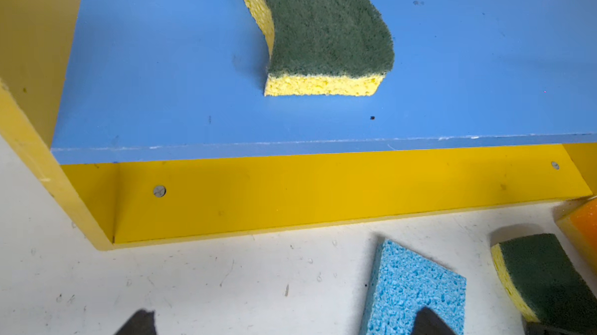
If the blue board near column 533, row 56 were slid straight up to the top edge of the photo, would it still be in the left half? no
Would shifting the gripper to the right, as the camera sees it, shrink its sideways misalignment with the blue sponge near column 410, row 284? yes
